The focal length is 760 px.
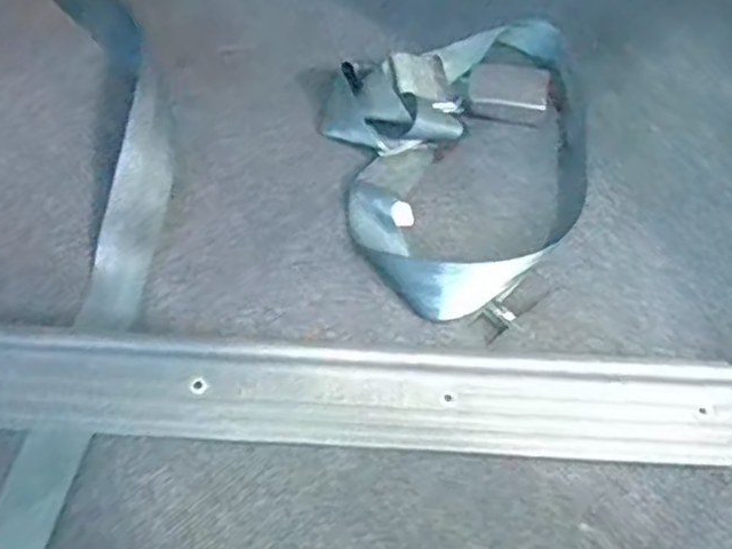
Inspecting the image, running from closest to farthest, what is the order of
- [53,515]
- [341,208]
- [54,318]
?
1. [53,515]
2. [54,318]
3. [341,208]

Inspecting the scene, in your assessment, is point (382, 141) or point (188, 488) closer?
point (188, 488)

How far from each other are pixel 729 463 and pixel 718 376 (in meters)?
0.063

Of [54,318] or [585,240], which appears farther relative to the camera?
[585,240]

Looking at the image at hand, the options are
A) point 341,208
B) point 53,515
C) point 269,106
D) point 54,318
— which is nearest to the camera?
point 53,515

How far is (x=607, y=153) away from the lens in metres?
0.708

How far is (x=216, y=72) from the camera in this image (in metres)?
0.731

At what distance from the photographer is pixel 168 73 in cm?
71.7

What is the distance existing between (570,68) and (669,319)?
0.263 m

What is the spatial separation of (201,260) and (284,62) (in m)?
0.233

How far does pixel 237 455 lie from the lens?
0.543m

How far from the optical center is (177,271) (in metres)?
0.615

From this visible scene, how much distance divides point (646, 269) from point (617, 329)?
0.236 ft

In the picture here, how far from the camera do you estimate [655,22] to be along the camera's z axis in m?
0.813

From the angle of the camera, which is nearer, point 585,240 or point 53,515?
point 53,515

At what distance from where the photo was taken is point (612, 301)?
63.4 cm

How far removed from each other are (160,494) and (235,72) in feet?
1.332

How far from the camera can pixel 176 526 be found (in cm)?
51.9

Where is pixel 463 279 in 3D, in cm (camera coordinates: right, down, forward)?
(7.5, 0.4, 58.7)

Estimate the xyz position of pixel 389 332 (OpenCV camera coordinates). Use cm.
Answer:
(1.8, 4.5, 59.7)

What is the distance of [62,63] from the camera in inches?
28.11

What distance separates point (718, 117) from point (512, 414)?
391 millimetres

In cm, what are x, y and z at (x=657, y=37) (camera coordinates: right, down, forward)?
(30.1, -24.6, 80.1)
